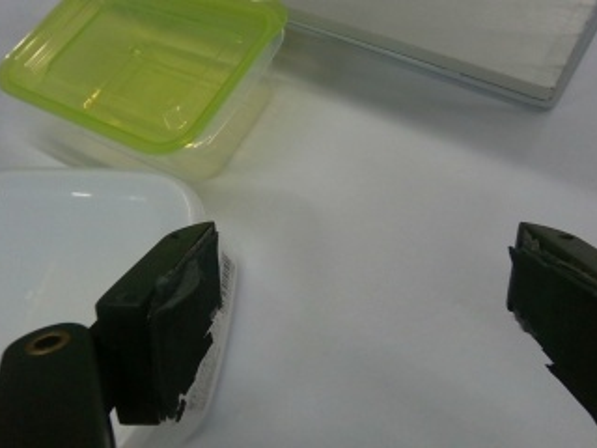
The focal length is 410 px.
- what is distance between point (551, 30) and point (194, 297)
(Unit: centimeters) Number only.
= 25
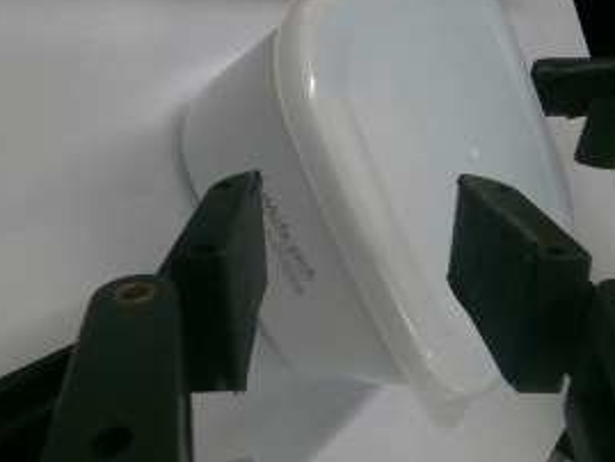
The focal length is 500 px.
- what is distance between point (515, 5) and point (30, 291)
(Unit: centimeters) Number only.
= 38
